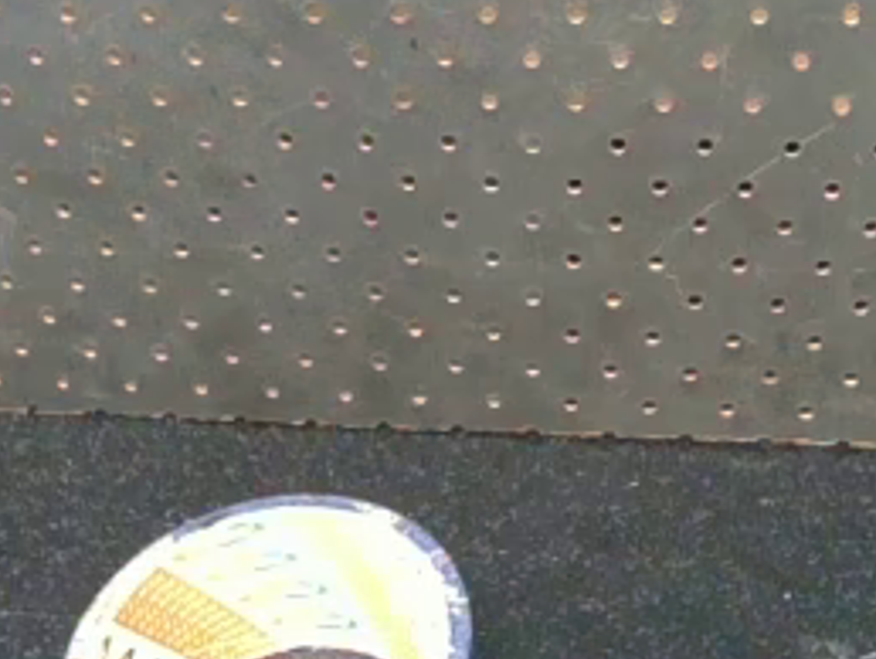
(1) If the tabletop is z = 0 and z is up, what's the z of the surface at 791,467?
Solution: It's 0 mm up.
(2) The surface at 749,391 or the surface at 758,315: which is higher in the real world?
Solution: The surface at 758,315 is higher.
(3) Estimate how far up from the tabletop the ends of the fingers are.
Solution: The tips are 155 mm up.
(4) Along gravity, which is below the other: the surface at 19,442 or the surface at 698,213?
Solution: The surface at 19,442 is lower.
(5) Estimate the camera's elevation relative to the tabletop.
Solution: It's 232 mm up.
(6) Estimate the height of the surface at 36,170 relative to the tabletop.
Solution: It's 91 mm up.
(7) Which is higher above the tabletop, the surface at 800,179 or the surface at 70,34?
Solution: It's the surface at 70,34.
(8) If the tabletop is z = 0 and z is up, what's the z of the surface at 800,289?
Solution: Its height is 57 mm.
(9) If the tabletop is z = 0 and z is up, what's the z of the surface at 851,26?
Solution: Its height is 138 mm.
